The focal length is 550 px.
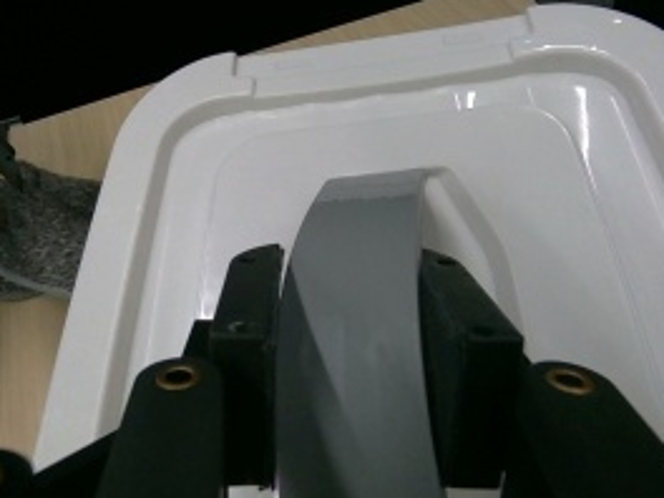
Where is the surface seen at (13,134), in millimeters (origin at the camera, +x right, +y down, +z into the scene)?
(-288, -104, 470)

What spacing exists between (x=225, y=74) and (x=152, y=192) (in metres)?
0.048

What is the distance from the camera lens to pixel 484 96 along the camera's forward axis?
0.550ft

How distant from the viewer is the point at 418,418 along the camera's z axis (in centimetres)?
7.2

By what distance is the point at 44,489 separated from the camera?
58 millimetres

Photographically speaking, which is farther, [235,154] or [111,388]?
[235,154]

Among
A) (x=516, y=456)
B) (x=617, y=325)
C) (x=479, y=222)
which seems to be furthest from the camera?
(x=479, y=222)

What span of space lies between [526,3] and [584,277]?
0.495 metres

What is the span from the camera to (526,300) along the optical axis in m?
0.121

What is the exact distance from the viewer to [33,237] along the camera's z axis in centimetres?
33.4

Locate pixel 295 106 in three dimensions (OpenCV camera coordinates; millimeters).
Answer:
(-12, -45, 173)

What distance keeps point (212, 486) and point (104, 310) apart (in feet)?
0.289

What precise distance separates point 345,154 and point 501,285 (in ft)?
0.208

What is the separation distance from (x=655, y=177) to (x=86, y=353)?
0.451 ft

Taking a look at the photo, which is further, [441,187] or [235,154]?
[235,154]

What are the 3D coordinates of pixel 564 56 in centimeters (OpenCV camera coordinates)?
(6.7, -5.6, 16.5)

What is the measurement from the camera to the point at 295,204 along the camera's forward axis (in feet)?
0.510

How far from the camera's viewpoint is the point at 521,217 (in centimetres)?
13.9

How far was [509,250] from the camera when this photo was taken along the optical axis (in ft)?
0.436

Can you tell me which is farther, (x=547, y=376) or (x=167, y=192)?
(x=167, y=192)

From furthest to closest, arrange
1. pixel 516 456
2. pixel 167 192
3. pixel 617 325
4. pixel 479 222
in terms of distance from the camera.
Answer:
1. pixel 167 192
2. pixel 479 222
3. pixel 617 325
4. pixel 516 456

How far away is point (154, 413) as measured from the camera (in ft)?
0.201
